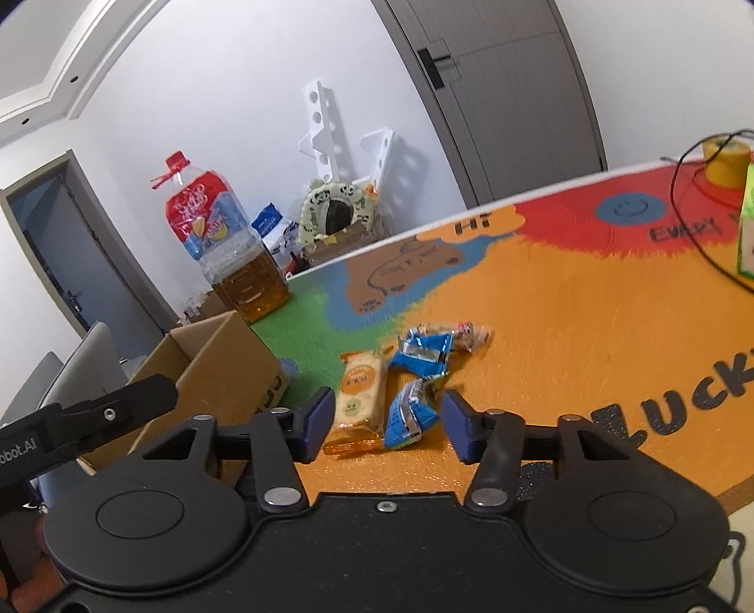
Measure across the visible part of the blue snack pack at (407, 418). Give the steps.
Real size ≈ 3.8 cm
Edges: (400, 389), (414, 443)
Size in pixels = √((414 - 400)² + (443 - 389)²) = 56 px
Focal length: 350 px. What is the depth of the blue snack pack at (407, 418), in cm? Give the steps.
Depth = focal length · real size / size in pixels = 350 · 3.8 / 56 = 23.8 cm
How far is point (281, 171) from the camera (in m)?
1.89
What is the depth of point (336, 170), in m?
1.75
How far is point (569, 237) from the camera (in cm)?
34.4
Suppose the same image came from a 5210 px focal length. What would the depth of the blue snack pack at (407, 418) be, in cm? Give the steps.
Depth = focal length · real size / size in pixels = 5210 · 3.8 / 56 = 353.5 cm
